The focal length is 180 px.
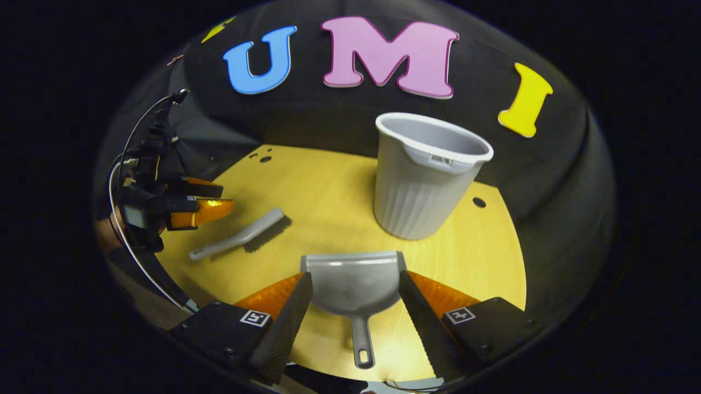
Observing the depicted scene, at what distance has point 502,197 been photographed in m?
0.477

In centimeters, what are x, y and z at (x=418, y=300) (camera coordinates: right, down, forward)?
(4.4, 7.5, 9.4)

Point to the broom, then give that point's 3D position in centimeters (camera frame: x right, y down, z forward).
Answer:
(243, 235), at (-21.8, 7.9, 30.0)

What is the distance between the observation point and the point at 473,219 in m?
0.400

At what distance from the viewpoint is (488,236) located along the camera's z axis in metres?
0.349

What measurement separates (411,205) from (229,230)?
440mm

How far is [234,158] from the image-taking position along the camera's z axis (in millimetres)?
809

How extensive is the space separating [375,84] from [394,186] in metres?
0.355

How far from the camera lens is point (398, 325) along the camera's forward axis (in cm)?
21.4

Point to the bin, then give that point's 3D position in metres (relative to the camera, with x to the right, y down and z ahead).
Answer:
(424, 178), at (0.108, -0.038, 0.242)

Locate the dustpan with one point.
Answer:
(355,287)

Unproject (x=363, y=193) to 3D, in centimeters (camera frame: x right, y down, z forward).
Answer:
(3.4, -2.5, 48.7)

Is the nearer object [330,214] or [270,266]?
[270,266]

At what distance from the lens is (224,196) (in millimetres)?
478

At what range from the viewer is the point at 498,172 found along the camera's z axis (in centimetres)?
46.3

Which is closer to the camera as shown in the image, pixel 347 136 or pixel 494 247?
pixel 494 247

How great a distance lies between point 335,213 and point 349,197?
2.81 inches

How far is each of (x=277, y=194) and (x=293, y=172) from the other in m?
0.132

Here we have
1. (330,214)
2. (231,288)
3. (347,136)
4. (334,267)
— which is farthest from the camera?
(347,136)

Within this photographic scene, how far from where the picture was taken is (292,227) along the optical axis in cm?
39.0
